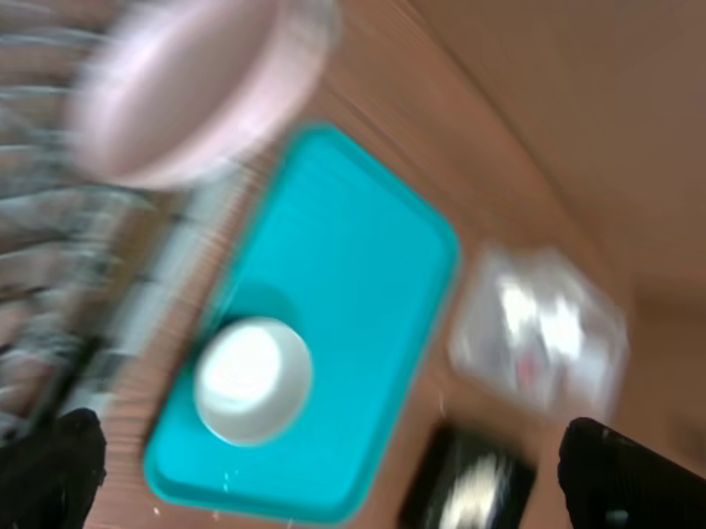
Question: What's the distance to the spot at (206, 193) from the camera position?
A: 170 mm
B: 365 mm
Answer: B: 365 mm

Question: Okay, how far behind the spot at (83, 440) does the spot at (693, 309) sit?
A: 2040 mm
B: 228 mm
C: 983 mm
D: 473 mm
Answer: C: 983 mm

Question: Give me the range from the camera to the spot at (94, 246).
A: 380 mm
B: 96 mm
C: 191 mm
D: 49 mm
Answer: A: 380 mm

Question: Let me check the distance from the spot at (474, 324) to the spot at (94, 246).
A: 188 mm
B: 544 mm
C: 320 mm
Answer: B: 544 mm

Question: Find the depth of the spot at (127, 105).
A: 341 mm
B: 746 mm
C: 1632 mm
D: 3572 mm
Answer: A: 341 mm

